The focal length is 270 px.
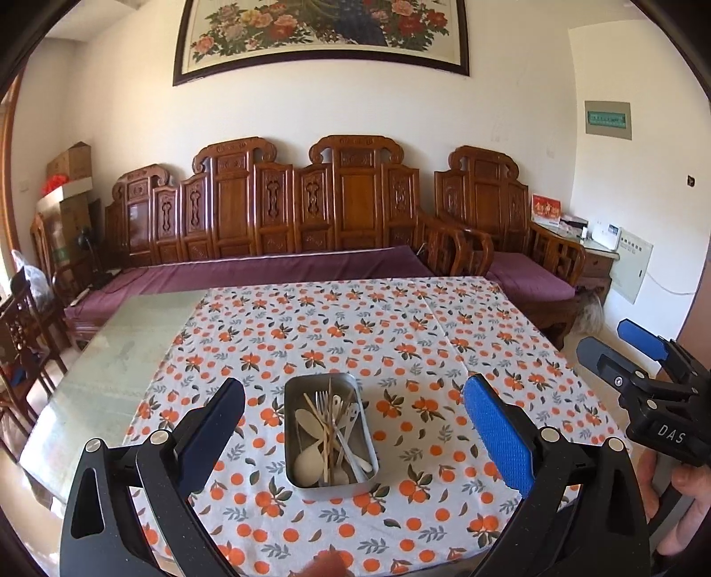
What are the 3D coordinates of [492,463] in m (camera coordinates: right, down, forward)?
(0.221, 0.260, 0.343)

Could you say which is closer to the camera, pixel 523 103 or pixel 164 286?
pixel 164 286

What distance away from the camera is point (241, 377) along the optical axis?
0.51 meters

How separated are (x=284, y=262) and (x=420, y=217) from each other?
2.523 feet

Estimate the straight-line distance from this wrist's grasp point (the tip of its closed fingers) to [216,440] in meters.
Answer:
0.07

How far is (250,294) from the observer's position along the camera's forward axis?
81.8 centimetres

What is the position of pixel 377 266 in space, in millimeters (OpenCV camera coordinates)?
(103, -168, 1282)

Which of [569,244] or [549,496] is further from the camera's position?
[569,244]

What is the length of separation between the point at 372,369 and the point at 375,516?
0.30m

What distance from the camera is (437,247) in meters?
1.21

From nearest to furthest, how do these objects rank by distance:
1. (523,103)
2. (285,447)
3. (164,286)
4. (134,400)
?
(285,447)
(134,400)
(164,286)
(523,103)

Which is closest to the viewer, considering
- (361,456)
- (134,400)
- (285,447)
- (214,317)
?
(285,447)

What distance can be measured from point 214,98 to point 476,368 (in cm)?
181.6

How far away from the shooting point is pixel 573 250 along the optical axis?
3.798 feet

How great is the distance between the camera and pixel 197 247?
4.605 ft

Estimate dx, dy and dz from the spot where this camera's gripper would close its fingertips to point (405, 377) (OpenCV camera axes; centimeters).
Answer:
(10.1, 11.7, 39.7)

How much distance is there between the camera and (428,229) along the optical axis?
131.2cm

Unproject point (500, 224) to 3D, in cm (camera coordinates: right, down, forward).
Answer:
(92.9, -49.5, 152.4)

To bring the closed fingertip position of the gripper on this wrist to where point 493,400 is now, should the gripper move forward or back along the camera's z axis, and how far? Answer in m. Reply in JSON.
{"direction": "back", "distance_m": 0.040}

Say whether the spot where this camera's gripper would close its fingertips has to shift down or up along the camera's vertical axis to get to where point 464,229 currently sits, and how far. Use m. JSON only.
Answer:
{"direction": "up", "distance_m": 0.354}

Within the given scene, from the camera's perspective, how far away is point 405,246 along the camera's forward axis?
1.52 meters

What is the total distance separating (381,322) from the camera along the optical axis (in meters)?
0.70

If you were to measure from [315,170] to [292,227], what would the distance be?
343mm

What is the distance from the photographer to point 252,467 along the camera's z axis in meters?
0.35

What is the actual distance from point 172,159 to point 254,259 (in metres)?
0.90

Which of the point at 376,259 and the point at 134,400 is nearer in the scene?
the point at 134,400

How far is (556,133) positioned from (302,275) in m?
2.08
